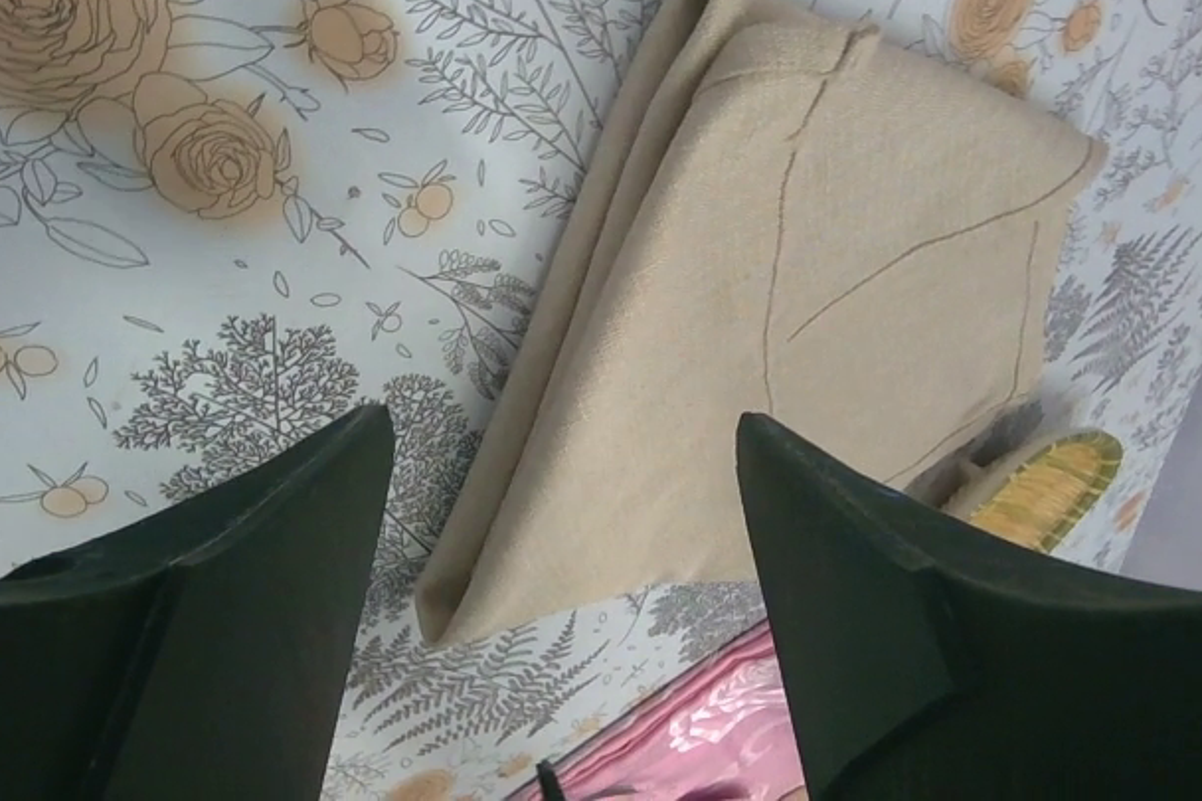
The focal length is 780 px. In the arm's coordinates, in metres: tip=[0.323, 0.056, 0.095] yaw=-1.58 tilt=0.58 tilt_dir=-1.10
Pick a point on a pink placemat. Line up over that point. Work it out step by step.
Pink placemat: at (716, 730)
Where the gripper would land: (416, 255)
Offset right in the image: about 0.157 m
Offset up in the image: about -0.399 m
Image right, in the arm's axes = (cos(yaw), sin(yaw)) = (cos(-1.58), sin(-1.58)) = (-0.009, -1.000)
Image up, in the arm's axes = (-sin(yaw), cos(yaw)) = (1.000, -0.009)
Move = offset right * image right + offset up * image up = 0.157 * (-0.009, -1.000) + (-0.399) * (1.000, -0.009) = (-0.400, -0.153) m
Goal = tip + move = (0.323, 0.056) + (-0.400, -0.153) = (-0.077, -0.097) m
Distance to move = sqrt((-0.400)^2 + (-0.153)^2) = 0.428 m
Lined up before moving (within 0.02 m)? 0.428 >= 0.02, so no
